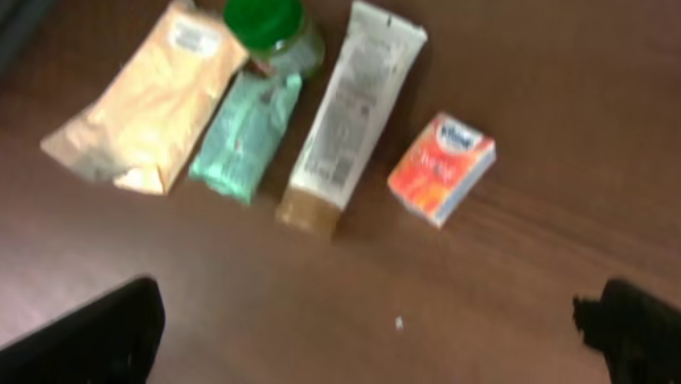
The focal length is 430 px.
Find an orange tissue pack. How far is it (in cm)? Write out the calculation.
Pixel: (450, 156)
Opposite edges: (409, 207), (472, 129)
Apparent span = √((472 − 409)² + (207 − 129)²) = 100 px
Physical span ≈ 7.8 cm
Distance = focal length × physical span / apparent span = 430 × 7.8 / 100 = 33.5 cm
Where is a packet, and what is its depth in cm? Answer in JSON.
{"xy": [123, 144], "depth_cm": 44.6}
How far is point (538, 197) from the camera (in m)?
0.323
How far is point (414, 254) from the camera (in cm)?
33.1
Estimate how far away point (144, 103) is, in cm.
45.8
